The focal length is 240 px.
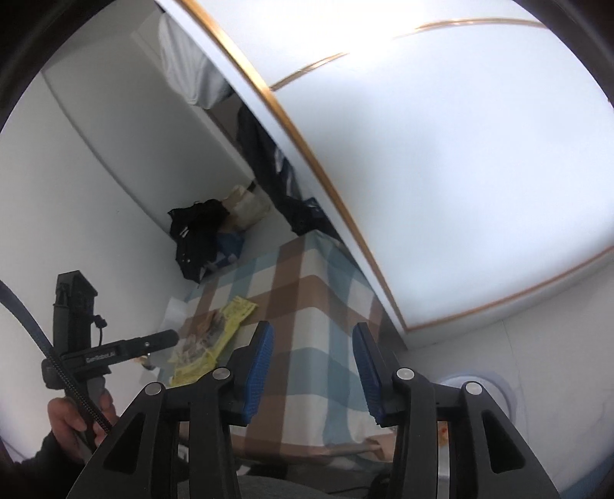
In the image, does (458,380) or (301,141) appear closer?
(301,141)

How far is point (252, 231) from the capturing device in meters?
1.735

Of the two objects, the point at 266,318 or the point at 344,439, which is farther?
the point at 266,318

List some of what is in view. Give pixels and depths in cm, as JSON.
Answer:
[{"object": "round pale-rimmed container", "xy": [495, 388], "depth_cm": 26.8}]

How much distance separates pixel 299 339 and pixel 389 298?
0.204 metres

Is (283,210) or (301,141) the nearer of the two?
(301,141)

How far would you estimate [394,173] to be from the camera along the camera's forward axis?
25.1 cm

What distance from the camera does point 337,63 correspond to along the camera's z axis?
0.545 ft

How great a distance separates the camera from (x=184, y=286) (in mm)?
1385

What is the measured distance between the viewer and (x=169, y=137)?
5.035ft

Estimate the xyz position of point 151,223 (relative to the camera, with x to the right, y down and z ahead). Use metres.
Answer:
(-1.051, -0.279, 1.264)

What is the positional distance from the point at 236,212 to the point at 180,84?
1343 mm

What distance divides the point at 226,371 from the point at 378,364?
0.055m

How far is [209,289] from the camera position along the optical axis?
1.813 feet

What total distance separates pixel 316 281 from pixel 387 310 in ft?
0.600

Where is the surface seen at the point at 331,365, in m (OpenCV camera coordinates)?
(0.024, 0.129, 0.289)

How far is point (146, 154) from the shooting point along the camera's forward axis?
4.266 feet

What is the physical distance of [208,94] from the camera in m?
0.327
